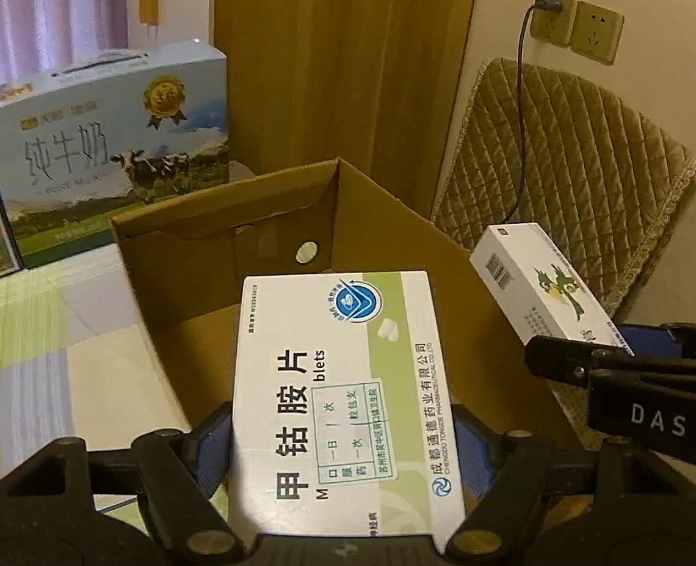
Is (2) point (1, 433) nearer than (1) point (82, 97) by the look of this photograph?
Yes

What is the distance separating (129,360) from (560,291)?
0.35 metres

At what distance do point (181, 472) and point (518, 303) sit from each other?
0.584ft

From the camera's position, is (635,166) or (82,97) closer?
(82,97)

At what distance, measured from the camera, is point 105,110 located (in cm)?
39.9

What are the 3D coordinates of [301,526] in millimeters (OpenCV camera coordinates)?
(-13, 69, 116)

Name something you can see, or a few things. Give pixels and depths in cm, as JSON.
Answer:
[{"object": "tablet box", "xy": [343, 393], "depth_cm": 14.1}]

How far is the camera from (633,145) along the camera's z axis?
543 millimetres

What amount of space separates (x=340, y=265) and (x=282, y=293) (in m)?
0.31

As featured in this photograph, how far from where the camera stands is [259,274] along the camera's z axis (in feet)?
1.41

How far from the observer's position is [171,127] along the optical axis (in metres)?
0.45

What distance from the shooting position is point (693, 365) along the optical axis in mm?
111

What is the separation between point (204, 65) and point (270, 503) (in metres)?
0.45

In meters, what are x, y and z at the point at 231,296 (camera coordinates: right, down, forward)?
(-0.112, 0.012, 0.426)

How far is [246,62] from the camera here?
59.2cm

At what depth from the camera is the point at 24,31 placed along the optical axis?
894mm

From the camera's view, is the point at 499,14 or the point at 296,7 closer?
the point at 296,7

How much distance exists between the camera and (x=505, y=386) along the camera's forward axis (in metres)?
0.31
